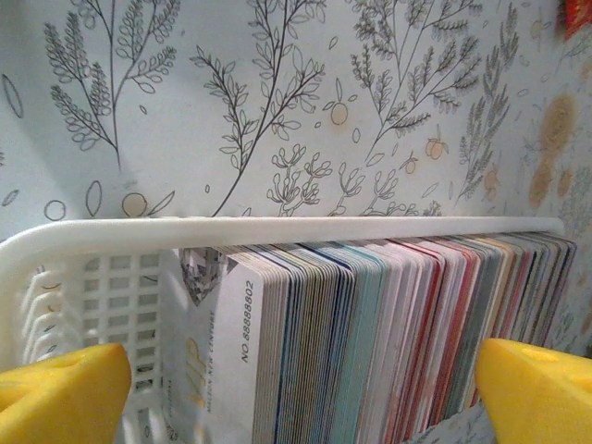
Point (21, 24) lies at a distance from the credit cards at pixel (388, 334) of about 13.9 centimetres.
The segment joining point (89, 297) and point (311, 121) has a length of 10.5 centimetres.
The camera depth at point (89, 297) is 12.2 centimetres.
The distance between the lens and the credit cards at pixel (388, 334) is 12.1 centimetres.
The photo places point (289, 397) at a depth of 10.5 centimetres.
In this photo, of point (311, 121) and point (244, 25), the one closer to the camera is point (244, 25).
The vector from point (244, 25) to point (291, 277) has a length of 8.9 centimetres.
